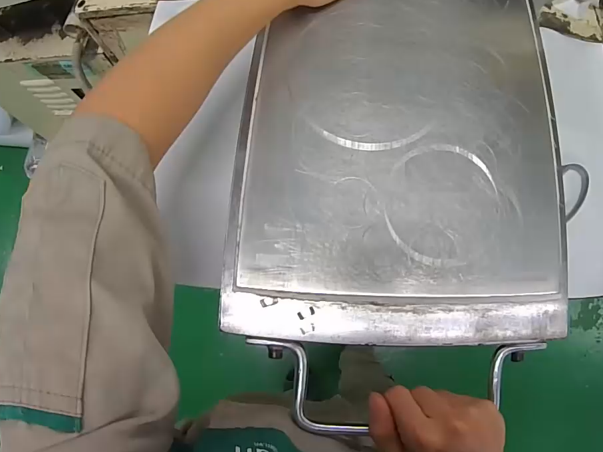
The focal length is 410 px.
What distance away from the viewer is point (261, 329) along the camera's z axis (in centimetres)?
27.8

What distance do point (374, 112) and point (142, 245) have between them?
0.193m

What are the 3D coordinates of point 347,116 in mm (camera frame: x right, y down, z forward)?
(34, -81, 296)

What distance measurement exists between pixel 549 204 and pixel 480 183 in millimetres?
62

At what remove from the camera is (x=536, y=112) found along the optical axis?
0.286m

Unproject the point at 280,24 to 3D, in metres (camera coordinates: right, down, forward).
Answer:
(-0.021, -0.167, 0.313)

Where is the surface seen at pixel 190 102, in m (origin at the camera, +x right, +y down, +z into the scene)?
(-0.069, -0.072, 0.233)

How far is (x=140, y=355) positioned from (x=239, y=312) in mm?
115

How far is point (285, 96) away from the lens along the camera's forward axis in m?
0.302

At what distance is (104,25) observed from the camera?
445mm

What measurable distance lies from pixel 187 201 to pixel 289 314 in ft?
0.457

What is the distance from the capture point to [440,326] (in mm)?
269

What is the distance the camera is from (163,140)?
0.745ft

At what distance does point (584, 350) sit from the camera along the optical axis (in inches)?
46.21

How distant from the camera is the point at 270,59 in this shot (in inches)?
12.18

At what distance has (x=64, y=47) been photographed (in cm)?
51.8
